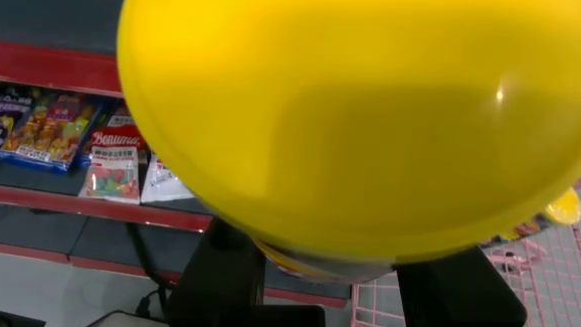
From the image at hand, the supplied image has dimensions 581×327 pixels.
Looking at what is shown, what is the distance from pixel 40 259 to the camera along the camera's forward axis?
1055 mm

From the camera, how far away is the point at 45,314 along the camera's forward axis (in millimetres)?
1035

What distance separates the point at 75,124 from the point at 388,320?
0.982m

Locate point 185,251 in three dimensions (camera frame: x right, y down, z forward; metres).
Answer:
(-0.322, 0.270, 1.043)

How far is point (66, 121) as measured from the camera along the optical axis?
750 millimetres

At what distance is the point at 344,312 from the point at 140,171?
0.733m

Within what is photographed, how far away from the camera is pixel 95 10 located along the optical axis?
14.25 inches

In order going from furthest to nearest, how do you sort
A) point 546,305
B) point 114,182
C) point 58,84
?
point 546,305
point 114,182
point 58,84

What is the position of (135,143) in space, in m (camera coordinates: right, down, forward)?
(-0.323, -0.042, 0.708)

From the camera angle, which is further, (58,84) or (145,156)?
(145,156)

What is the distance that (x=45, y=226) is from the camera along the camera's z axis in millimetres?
1075

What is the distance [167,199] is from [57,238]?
0.621m

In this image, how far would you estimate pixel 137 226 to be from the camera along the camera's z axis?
1075mm

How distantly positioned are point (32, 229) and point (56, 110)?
0.533 meters

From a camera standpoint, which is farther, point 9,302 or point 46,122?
point 9,302

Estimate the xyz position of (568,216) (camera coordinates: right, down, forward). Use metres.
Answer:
(0.321, 0.061, 0.380)

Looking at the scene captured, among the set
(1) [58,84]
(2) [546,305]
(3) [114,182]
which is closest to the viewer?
(1) [58,84]

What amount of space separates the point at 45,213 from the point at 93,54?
1.008m

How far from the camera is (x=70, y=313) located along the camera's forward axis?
102.7 cm

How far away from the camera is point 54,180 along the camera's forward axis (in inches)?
27.93

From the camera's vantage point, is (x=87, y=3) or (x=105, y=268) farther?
(x=105, y=268)

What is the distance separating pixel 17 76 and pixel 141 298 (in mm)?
874

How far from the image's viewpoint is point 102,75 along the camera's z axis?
332 mm
